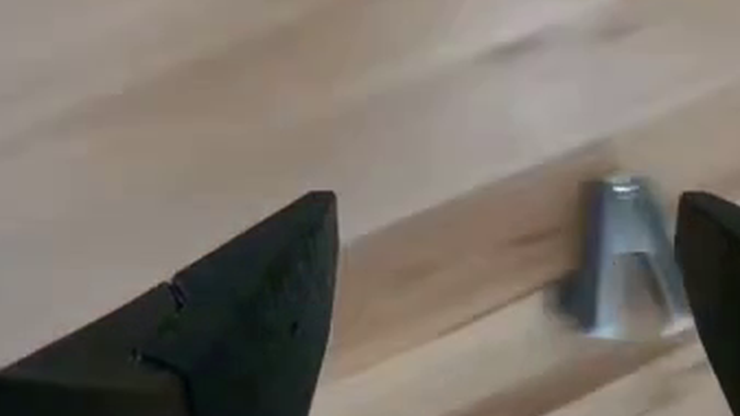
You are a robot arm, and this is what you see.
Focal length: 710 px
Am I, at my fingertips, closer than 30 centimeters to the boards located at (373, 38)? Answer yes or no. yes
